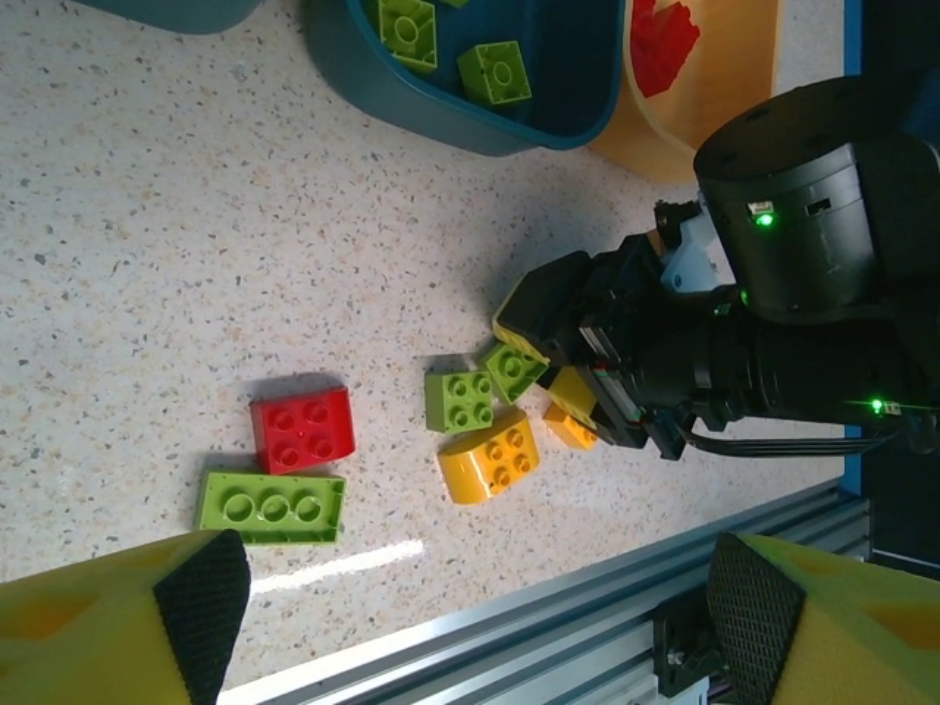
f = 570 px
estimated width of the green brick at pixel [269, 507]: 0.03 m.
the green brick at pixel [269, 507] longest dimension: 0.06 m.
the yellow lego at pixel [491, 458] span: 0.06 m.
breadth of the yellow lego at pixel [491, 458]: 0.04 m.
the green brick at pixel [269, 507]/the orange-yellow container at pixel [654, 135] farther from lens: The orange-yellow container.
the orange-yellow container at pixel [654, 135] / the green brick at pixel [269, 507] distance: 0.29 m.
